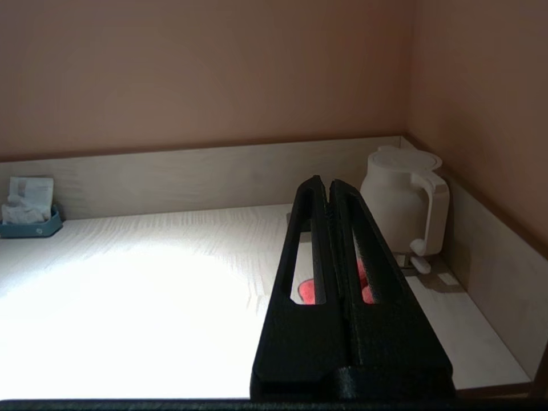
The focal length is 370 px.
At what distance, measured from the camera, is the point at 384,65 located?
77.0 cm

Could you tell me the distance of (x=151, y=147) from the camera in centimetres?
86.4

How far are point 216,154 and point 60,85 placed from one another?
347 mm

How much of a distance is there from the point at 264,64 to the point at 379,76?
24.8 centimetres

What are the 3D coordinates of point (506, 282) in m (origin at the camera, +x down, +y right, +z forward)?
(0.102, 0.307, 0.459)

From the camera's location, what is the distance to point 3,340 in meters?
0.576

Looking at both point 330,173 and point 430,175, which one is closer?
point 430,175

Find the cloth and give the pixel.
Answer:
[308, 292]

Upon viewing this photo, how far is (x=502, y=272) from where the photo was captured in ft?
1.529

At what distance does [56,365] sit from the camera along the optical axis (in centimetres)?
52.2

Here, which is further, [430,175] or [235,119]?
[235,119]

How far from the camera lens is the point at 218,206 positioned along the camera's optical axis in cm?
91.2

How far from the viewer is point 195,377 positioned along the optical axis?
47.9cm

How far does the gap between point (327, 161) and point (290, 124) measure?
12.0cm

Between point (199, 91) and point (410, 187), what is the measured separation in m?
0.496

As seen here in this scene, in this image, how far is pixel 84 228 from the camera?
2.887 feet

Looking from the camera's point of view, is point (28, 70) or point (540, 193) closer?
point (540, 193)

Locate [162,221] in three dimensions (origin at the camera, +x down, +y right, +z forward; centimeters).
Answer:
(3.8, -25.8, 87.8)
